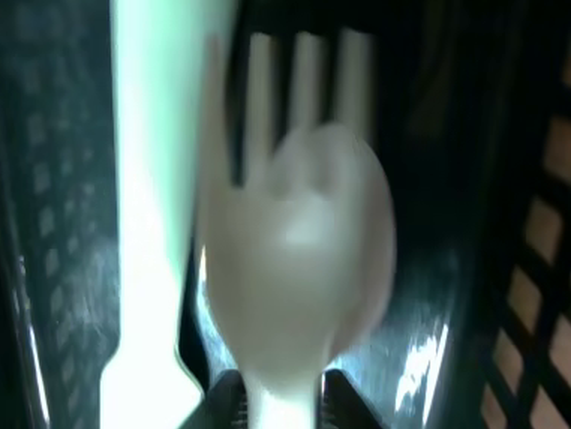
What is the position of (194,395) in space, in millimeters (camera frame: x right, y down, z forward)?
(-24, 48, 127)

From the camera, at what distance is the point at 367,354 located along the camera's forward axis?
0.361 feet

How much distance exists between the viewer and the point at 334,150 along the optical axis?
0.097 meters

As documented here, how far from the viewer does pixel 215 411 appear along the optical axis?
76 millimetres

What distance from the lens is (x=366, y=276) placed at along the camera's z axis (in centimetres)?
9.2

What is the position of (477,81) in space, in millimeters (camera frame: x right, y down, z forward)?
(34, -23, 86)

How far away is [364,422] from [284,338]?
0.027 m

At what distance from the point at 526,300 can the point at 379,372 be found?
36 mm

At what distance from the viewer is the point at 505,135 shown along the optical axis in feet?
0.292

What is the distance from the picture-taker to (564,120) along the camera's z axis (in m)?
0.087

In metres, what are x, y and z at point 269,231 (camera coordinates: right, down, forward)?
(-0.003, 0.003, 0.097)

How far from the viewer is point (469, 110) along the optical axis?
88 millimetres

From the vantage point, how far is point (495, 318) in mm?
103

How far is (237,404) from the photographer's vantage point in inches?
3.31

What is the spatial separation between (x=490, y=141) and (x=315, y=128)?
3.3 cm
